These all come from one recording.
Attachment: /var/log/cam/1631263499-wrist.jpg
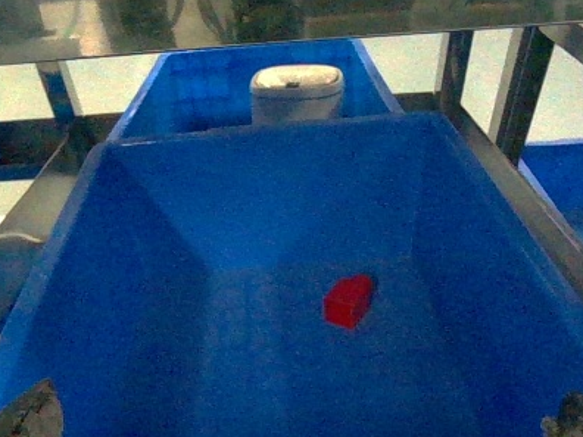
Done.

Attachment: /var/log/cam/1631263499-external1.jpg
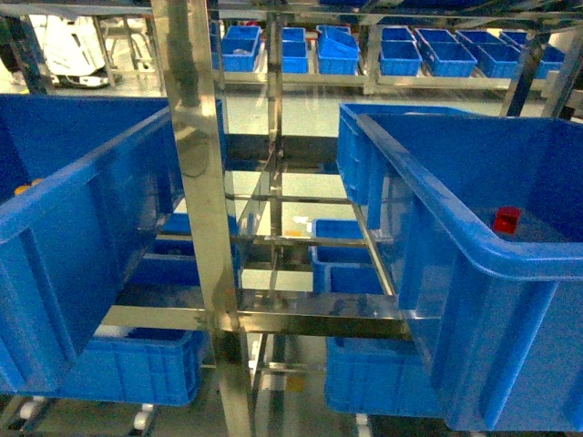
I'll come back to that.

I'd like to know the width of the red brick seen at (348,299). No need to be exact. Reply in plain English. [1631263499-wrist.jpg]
Roughly 44 mm.

